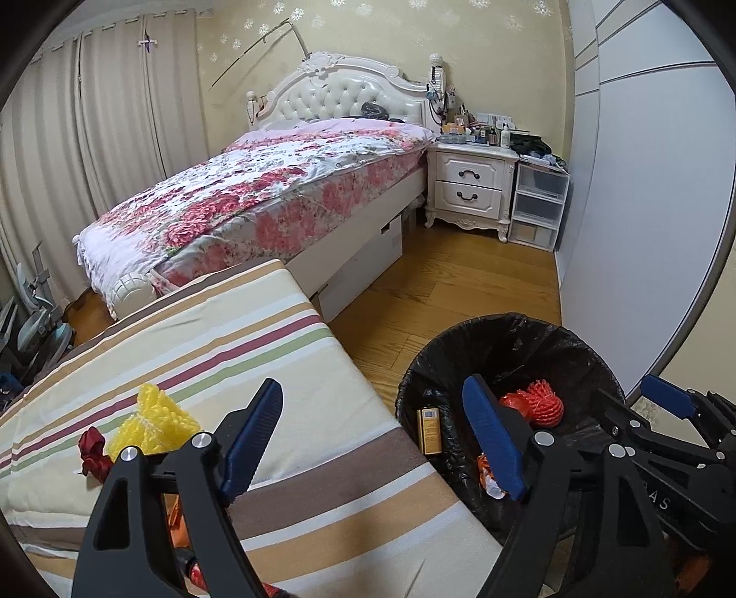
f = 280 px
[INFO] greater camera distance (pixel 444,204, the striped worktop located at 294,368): pixel 444,204
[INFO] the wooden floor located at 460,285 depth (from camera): 4 feet
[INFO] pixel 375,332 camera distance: 4 feet
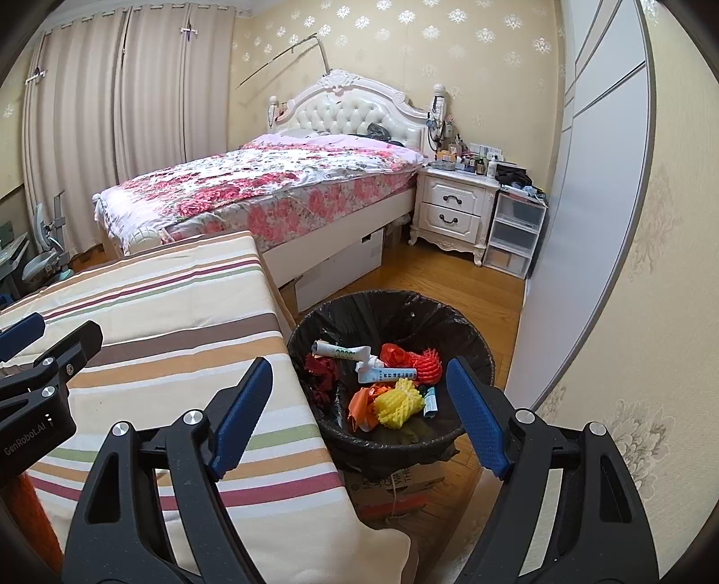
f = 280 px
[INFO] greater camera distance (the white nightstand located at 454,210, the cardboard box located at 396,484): the white nightstand
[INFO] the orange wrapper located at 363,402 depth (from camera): 1 foot
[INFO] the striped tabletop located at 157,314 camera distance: 1 foot
